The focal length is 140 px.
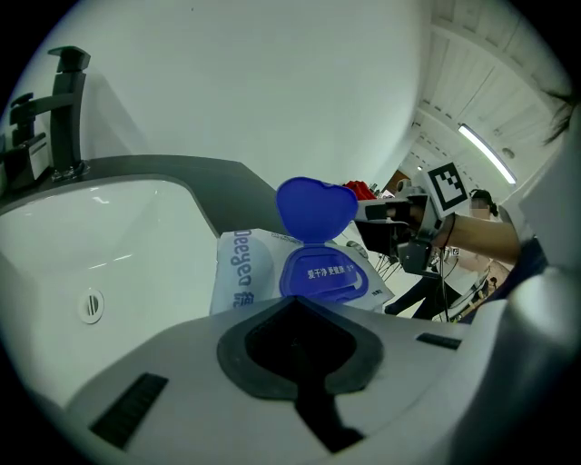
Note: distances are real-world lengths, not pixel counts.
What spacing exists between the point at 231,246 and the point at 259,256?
2.7cm

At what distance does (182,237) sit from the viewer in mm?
126

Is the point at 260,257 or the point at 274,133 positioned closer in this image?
the point at 260,257

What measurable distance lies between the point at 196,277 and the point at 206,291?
17 millimetres

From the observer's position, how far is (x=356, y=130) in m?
0.689

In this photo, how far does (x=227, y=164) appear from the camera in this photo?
1.023ft

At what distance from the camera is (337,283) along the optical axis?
131 mm

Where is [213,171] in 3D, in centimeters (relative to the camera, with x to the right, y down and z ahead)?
(-16.5, -12.7, 25.4)

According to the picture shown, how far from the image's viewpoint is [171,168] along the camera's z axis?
192mm

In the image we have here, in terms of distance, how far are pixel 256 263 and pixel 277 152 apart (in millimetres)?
453

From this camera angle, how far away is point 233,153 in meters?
0.333

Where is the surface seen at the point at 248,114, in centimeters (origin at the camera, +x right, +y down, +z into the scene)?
(-11.2, -29.8, 27.9)

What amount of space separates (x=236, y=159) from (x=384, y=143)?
1712 millimetres

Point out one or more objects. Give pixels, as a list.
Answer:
- pack (242,266)
- lid (315,208)

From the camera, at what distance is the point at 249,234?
0.126 m

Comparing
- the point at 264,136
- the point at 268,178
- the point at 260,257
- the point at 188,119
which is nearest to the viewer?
the point at 260,257

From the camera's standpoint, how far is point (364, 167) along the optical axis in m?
1.280

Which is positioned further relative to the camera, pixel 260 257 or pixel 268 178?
pixel 268 178
